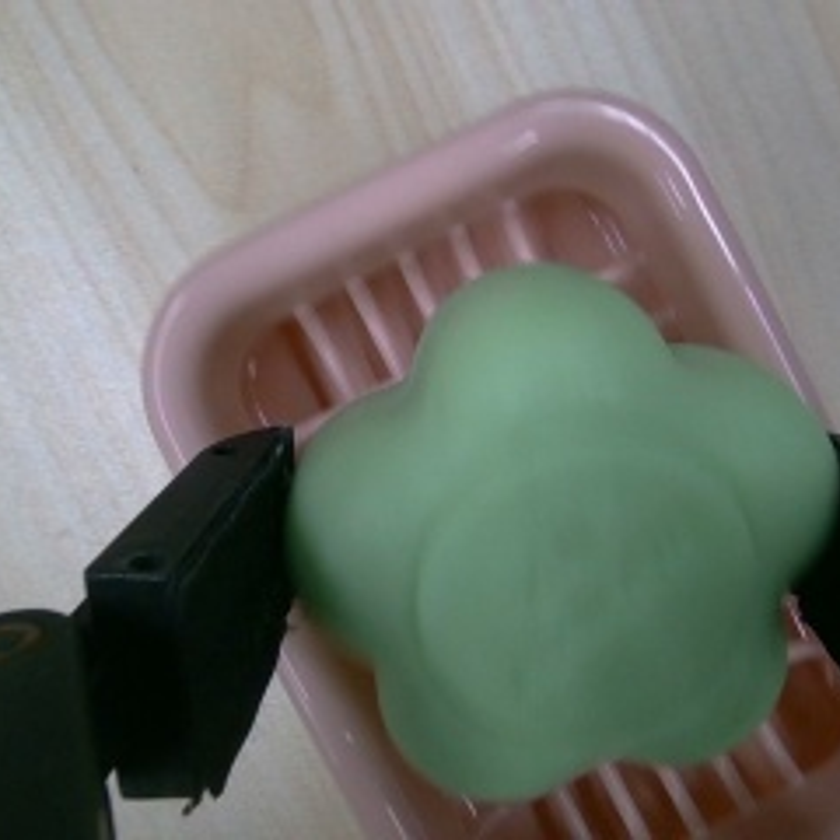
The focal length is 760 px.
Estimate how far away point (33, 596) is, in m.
0.134
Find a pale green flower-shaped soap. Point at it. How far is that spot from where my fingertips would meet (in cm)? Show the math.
Where the fingertips would meet: pixel (531, 463), depth ≈ 11.2 cm
Pale green flower-shaped soap: pixel (561, 516), depth ≈ 6.5 cm
Forward = object depth − fingertip depth = 6.5 − 11.2 = -4.7 cm
Right of the fingertips ≈ -0.1 cm
Down from the fingertips ≈ 0.2 cm
Distance = √(forward² + right² + down²) = √((-4.7)² + (-0.1)² + 0.2²) = 4.7 cm
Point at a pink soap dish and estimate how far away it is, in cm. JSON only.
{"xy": [568, 183], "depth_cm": 10.8}
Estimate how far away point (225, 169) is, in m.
0.134
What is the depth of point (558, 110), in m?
0.105
